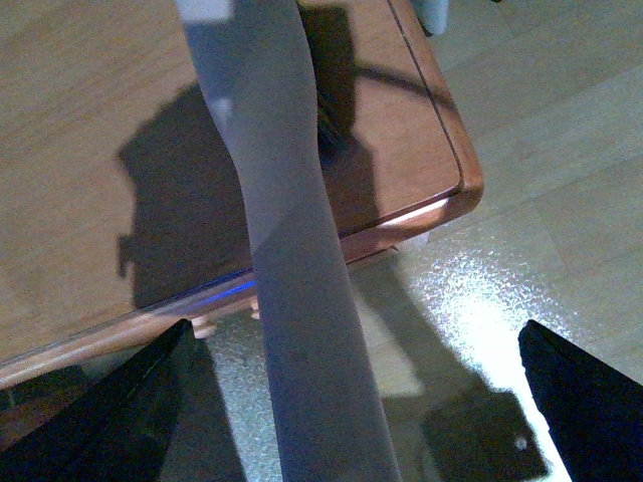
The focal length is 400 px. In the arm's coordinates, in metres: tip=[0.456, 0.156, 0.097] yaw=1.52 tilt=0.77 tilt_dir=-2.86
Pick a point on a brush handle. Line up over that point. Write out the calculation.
Brush handle: at (292, 261)
Where the gripper would land: (352, 335)
Offset right in the image ≈ -0.014 m
Offset up in the image ≈ 0.018 m
Image right, in the arm's axes = (cos(yaw), sin(yaw)) = (cos(1.52), sin(1.52)) = (0.051, 0.999)
Image up, in the arm's axes = (-sin(yaw), cos(yaw)) = (-0.999, 0.051)
Move = offset right · image right + offset up · image up = -0.014 · (0.051, 0.999) + 0.018 · (-0.999, 0.051) = (-0.019, -0.013) m
Goal = tip + move = (0.456, 0.156) + (-0.019, -0.013) = (0.437, 0.143) m
Length of the move = √((-0.019)² + (-0.013)²) = 0.023 m
Lined up already (within 0.02 m)? 0.023 ≥ 0.02, so no
